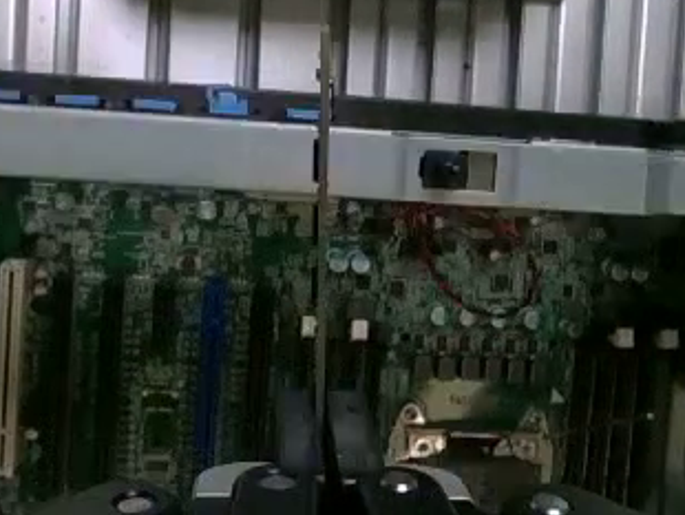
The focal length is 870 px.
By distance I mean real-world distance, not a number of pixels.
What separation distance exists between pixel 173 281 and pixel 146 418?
2.35 inches

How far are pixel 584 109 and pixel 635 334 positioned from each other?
0.104m

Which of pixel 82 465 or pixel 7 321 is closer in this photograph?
pixel 7 321

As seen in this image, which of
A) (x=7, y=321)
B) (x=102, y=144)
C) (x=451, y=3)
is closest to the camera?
(x=102, y=144)

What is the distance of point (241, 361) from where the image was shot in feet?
1.231

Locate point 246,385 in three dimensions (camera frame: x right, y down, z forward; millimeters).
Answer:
(-42, 54, 375)

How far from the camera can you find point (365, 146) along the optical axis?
0.216 m

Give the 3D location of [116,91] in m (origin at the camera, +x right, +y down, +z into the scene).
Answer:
(-0.094, -0.069, 0.349)

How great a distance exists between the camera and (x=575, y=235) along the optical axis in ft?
1.304

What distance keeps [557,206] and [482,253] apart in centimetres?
16.0

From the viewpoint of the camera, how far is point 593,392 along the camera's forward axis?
0.409 metres

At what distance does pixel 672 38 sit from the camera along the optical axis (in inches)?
16.35

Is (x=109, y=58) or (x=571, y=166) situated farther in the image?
(x=109, y=58)

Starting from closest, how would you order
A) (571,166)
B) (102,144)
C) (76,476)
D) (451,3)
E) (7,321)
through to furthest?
(102,144) → (571,166) → (7,321) → (76,476) → (451,3)

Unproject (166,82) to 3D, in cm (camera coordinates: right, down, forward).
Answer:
(-7.6, -7.6, 36.9)

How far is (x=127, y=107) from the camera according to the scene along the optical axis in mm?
345

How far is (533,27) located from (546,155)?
194 millimetres

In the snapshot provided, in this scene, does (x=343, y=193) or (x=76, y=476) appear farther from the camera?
(x=76, y=476)

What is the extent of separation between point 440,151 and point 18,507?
0.827ft

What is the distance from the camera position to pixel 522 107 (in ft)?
1.326

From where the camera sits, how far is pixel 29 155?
7.82 inches

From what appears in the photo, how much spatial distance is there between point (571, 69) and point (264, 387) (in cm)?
20.1

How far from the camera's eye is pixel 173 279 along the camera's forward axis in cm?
36.5
